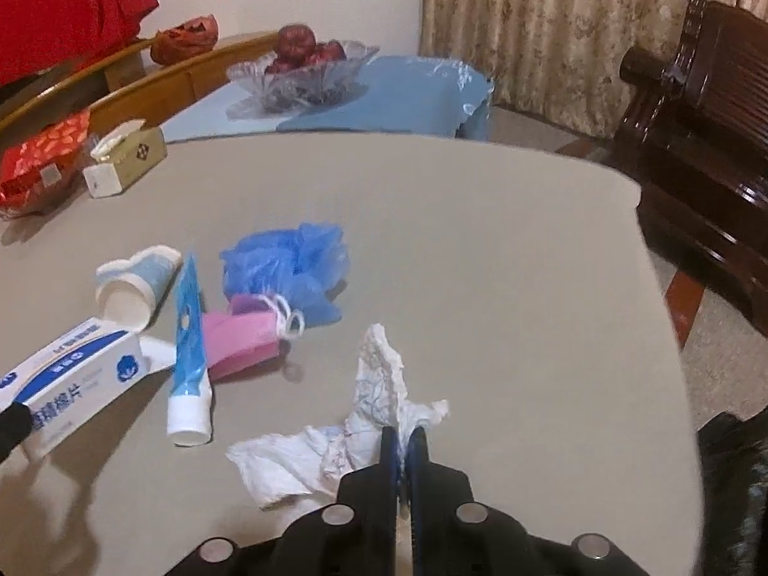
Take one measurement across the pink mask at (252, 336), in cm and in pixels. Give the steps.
True size ≈ 4.4 cm
Opposite edges: (235, 294), (262, 361)
Size in the image = sqrt((262 - 235)^2 + (361 - 294)^2) = 72 px
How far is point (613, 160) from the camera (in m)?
1.040
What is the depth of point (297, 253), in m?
0.254
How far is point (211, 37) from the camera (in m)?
0.940
